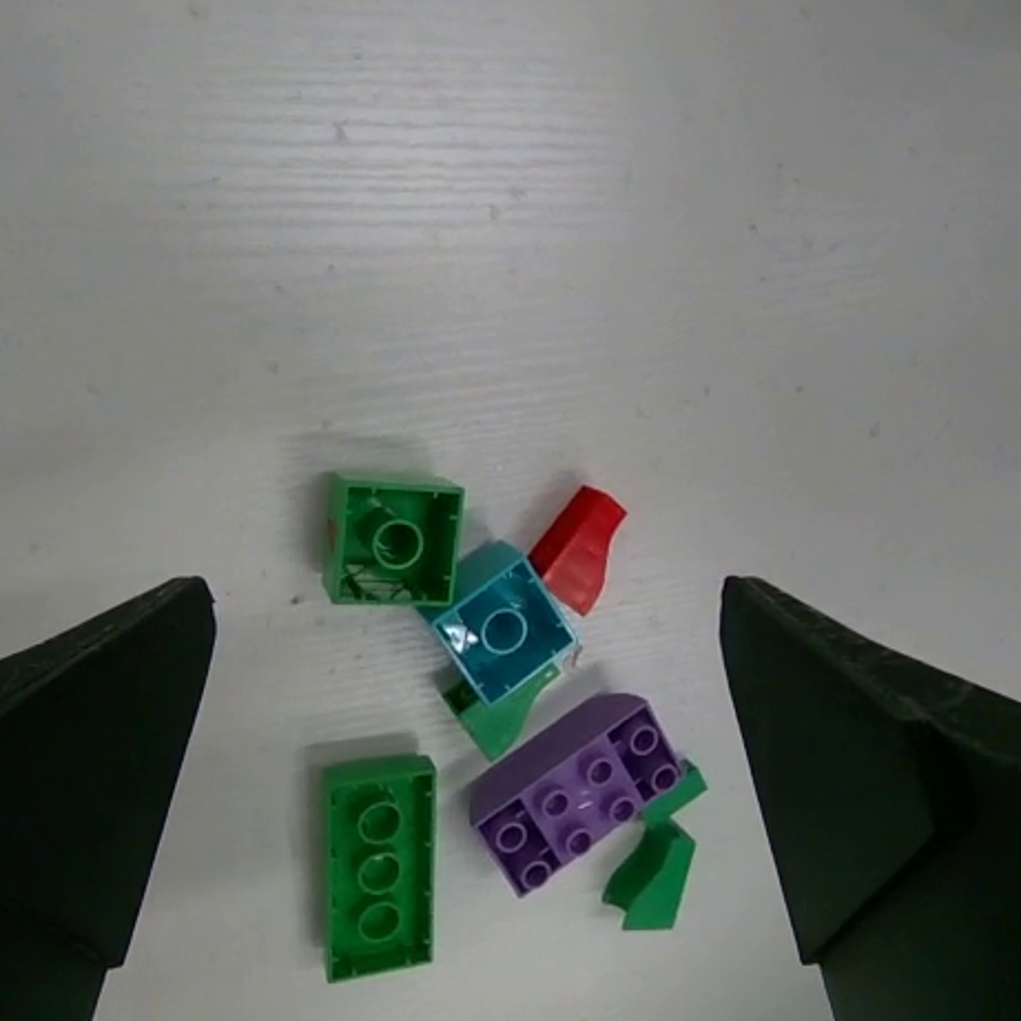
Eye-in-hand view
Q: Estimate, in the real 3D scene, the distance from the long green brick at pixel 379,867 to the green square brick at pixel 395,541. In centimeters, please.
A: 10.0
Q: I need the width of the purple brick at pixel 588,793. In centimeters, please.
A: 3.6
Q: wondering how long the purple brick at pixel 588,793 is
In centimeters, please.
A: 6.1
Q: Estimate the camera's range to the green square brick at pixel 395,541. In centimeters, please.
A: 22.6
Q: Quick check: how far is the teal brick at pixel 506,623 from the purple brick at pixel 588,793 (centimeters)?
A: 6.1
